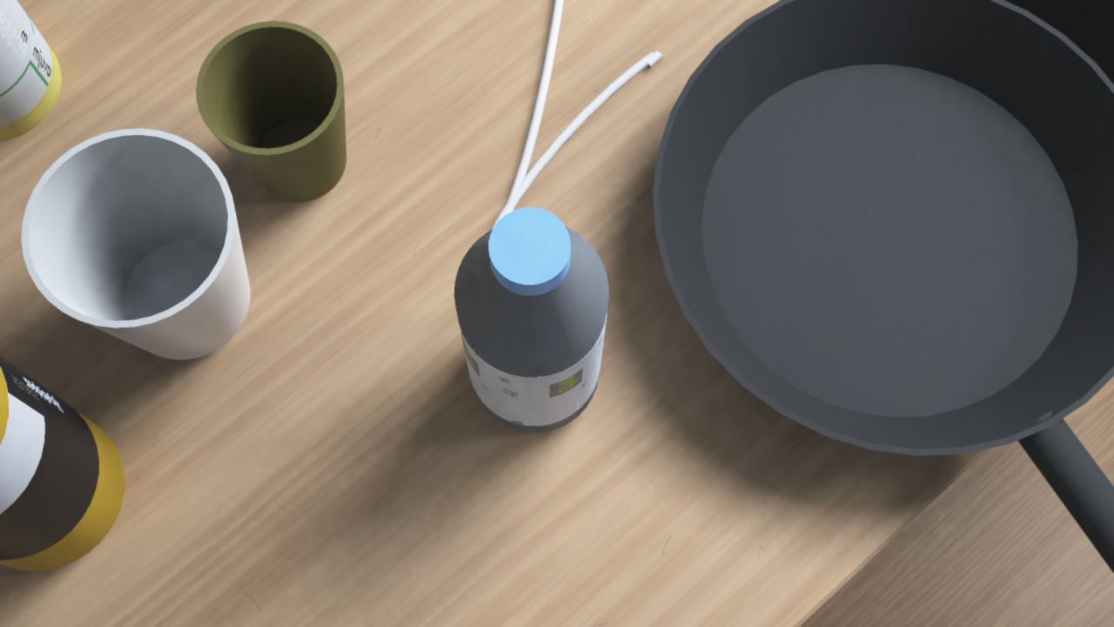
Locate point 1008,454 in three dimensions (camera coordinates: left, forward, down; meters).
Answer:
(-0.434, 1.366, 0.135)

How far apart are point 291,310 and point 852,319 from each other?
0.273 m

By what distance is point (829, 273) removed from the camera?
696 millimetres

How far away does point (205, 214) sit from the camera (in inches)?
26.29

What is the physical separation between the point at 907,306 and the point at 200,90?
349mm

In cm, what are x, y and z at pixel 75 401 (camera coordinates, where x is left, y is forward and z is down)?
(23.1, 68.0, 4.2)

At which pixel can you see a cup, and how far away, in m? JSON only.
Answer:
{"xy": [278, 107], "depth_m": 0.706}

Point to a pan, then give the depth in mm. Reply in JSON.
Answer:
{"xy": [902, 228], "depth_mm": 703}

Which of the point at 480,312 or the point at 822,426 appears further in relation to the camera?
the point at 822,426

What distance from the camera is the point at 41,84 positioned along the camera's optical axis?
2.315ft

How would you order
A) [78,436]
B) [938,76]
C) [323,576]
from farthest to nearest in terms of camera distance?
[938,76] > [323,576] > [78,436]

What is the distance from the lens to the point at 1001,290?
694 millimetres

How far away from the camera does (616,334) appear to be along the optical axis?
2.266ft

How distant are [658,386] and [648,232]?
0.259 feet

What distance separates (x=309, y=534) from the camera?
2.169 feet

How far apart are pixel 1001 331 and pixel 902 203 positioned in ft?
0.260

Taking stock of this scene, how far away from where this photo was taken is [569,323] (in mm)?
550

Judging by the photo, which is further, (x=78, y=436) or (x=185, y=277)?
(x=185, y=277)

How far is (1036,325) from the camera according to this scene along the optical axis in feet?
2.260
